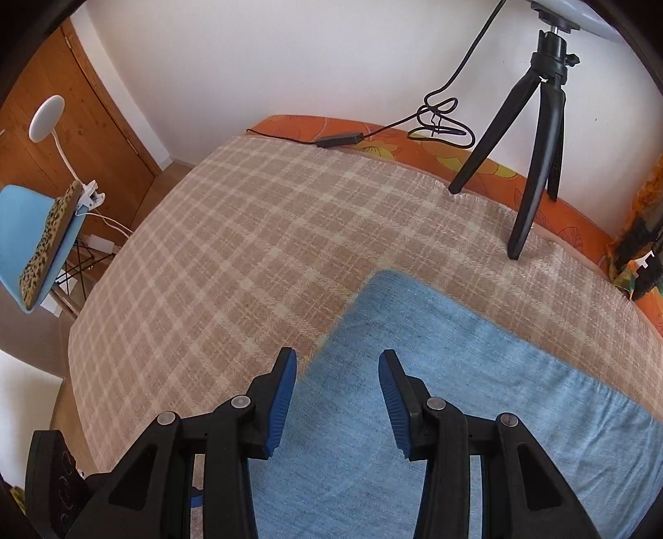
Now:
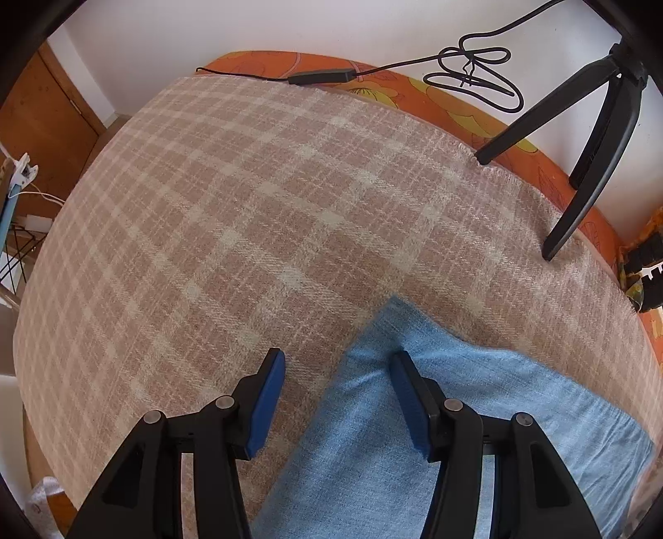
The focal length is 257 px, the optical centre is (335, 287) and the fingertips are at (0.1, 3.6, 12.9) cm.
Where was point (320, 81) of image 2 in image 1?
[338, 143]
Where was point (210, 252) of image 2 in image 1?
[261, 260]
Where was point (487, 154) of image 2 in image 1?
[456, 184]
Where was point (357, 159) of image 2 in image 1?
[359, 200]
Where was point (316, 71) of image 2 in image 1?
[336, 136]
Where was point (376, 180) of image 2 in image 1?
[371, 213]
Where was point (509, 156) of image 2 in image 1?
[485, 184]
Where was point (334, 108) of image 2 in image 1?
[347, 165]
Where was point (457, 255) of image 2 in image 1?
[425, 258]
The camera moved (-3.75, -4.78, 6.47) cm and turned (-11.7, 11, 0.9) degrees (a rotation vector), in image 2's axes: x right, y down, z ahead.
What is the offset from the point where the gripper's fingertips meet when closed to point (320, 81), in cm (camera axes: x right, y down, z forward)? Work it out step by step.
Same point in image 1: (338, 143)
Lens distortion: too large to triangulate
Depth by eye: about 18.4 cm
Right of the camera: about -1.4 cm
Down from the camera: about -19.6 cm
From the fingertips = (right, down, depth) - fingertips = (-1.4, -19.6, 18.4) - (0.1, 3.6, 12.9) = (-1.5, -23.2, 5.5) cm
Would closing now pinch that exact spot? no
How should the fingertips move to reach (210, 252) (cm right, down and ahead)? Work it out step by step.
Same point in image 1: (261, 260)
Lens distortion: small
Without the rotation = (261, 260) rotated by (11.7, -11, -0.9) degrees = (198, 202)
Disparity in y = 202 - 252 = -50 px
Pixels from centre = 202 - 287 = -85 px
Depth = (focal length * move down - pixels from centre * move ahead) / disparity = (257 * (-4.78) - (-85) * 6.47) / (-50) = (-1228.46 - (-549.95)) / (-50) = -678.51 / (-50) = 13.6 cm
Right of the camera: about -7.3 cm
Down from the camera: about -2.1 cm
From the fingertips = (right, down, depth) - fingertips = (-7.3, -2.1, 13.6) - (0.1, 3.6, 12.9) = (-7.4, -5.7, 0.7) cm
Would closing now pinch that exact spot? no
